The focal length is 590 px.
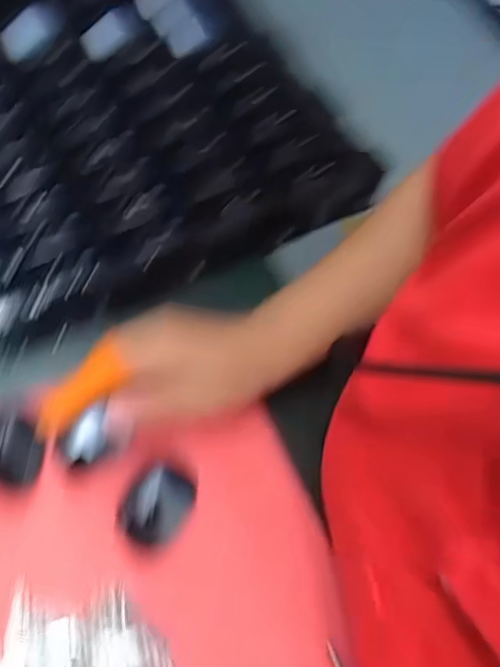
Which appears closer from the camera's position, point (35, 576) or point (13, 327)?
point (35, 576)

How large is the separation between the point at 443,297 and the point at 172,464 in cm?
18.0

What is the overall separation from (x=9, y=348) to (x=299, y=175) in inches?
10.55

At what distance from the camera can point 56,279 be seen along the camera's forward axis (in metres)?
0.399

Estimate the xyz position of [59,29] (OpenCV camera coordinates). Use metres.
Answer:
(-0.175, -0.280, 0.506)

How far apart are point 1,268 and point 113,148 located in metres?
0.143

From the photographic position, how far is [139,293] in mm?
424

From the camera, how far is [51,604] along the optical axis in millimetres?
327

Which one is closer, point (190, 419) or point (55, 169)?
point (190, 419)

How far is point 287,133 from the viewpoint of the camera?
499 mm

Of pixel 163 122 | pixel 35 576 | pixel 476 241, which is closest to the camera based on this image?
pixel 476 241

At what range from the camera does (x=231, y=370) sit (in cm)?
36.6

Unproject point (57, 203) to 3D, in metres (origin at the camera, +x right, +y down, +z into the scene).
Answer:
(-0.146, -0.099, 0.424)

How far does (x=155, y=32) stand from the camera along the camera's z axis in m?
0.537

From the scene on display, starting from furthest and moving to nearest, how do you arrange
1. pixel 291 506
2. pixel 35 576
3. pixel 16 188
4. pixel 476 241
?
1. pixel 16 188
2. pixel 291 506
3. pixel 35 576
4. pixel 476 241

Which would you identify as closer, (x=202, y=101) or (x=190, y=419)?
(x=190, y=419)

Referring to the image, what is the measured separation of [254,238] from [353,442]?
20.7 centimetres

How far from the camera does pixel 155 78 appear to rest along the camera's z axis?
1.656ft

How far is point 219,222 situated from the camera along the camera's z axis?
0.453m

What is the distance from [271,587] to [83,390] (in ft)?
0.526

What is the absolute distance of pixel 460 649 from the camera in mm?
249

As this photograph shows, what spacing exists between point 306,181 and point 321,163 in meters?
0.022

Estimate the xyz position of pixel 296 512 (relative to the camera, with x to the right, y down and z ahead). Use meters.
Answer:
(0.026, 0.107, 0.369)
